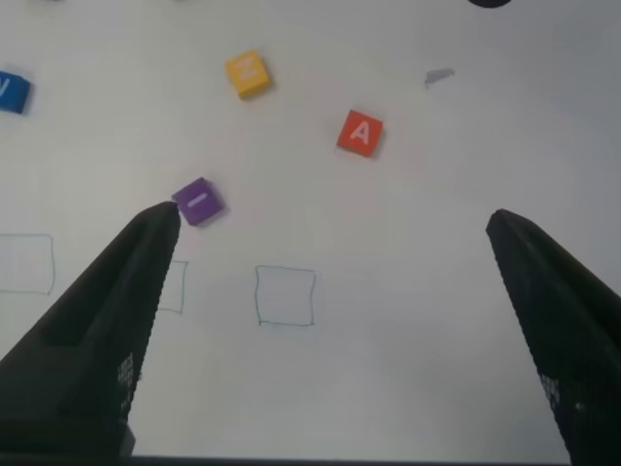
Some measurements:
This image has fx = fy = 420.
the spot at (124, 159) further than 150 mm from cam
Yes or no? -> Yes.
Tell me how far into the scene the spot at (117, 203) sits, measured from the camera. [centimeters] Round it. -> 36 cm.
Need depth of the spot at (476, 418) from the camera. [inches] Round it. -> 14 in.
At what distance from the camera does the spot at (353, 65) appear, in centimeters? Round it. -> 37 cm.
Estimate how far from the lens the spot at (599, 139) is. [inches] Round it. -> 15 in.
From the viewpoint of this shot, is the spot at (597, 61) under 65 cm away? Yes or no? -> Yes.
